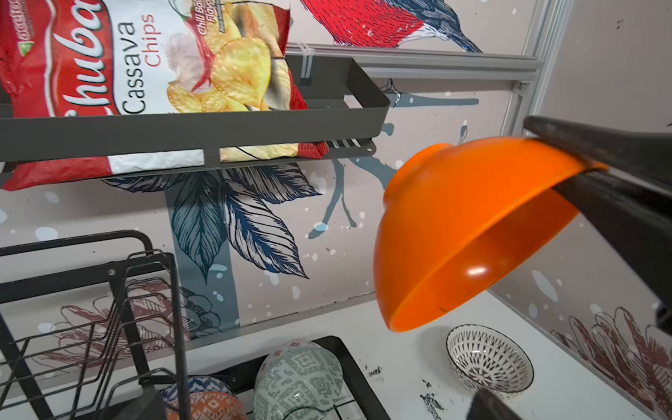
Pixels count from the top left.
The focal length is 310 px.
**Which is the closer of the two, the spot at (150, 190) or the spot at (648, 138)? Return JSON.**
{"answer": "spot at (648, 138)"}

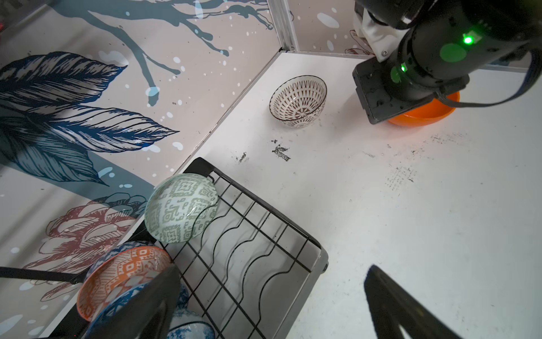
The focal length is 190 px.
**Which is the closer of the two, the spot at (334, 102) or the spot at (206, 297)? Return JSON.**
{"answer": "spot at (206, 297)"}

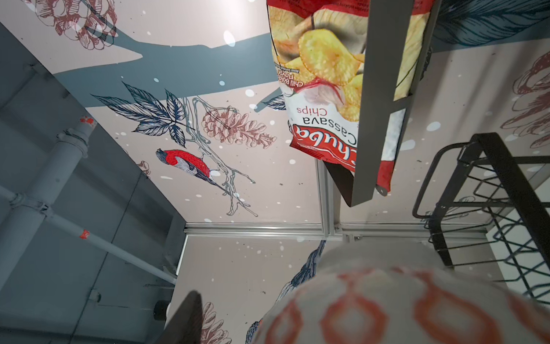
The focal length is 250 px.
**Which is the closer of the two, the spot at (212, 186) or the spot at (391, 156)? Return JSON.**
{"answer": "spot at (391, 156)"}

